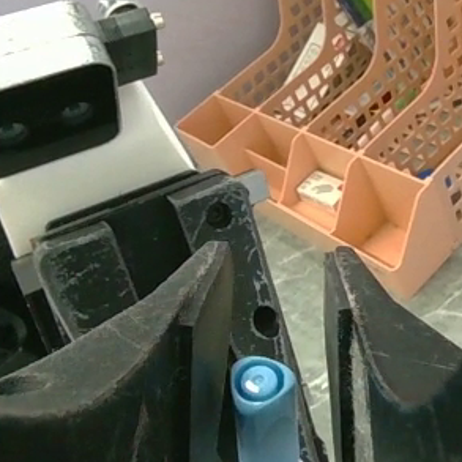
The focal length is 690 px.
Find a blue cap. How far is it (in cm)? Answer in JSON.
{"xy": [260, 376], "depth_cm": 12.8}
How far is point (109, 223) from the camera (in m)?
0.19
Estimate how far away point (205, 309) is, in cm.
11.7
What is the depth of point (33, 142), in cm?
18.9
